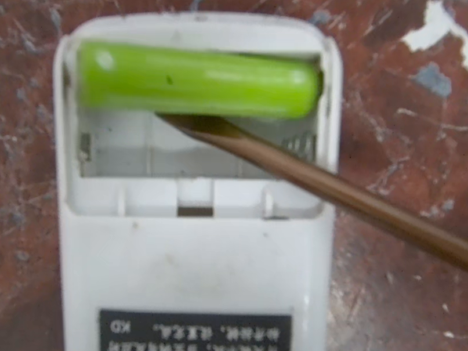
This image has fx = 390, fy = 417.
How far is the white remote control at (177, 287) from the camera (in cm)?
7.4
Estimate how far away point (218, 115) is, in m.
0.075
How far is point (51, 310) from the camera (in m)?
0.093
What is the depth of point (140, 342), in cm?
7.5
